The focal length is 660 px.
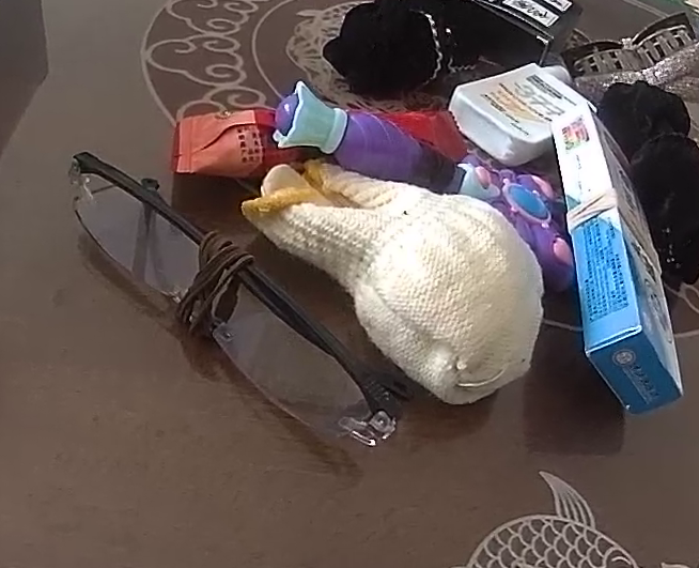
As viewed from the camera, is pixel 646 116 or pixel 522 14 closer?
pixel 646 116

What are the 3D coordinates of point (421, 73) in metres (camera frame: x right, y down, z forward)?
(0.039, -0.103, 0.312)

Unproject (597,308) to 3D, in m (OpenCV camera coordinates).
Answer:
(0.084, 0.005, 0.210)

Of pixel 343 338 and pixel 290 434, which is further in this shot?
pixel 343 338

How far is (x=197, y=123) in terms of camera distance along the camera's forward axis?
24.5 centimetres

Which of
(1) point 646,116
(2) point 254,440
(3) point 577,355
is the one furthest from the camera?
(1) point 646,116

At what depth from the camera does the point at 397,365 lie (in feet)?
0.691

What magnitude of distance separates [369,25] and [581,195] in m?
0.125

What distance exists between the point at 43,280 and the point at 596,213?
0.200m

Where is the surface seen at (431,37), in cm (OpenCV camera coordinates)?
(4.4, -12.0, 30.6)

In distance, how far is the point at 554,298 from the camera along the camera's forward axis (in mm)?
253

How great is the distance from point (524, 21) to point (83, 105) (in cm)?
24.5

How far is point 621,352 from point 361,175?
0.346 feet

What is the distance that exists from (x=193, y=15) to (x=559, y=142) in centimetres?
20.3

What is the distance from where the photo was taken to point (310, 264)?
0.221 m

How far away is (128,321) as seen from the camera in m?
0.198

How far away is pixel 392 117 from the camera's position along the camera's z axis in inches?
10.04

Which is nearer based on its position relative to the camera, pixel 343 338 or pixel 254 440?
pixel 254 440

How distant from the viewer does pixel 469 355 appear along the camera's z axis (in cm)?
18.3

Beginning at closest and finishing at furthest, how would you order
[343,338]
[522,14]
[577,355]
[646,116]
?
1. [343,338]
2. [577,355]
3. [646,116]
4. [522,14]

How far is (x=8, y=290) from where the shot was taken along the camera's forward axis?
0.195 metres

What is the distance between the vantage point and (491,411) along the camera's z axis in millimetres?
209

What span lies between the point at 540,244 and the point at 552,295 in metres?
0.023
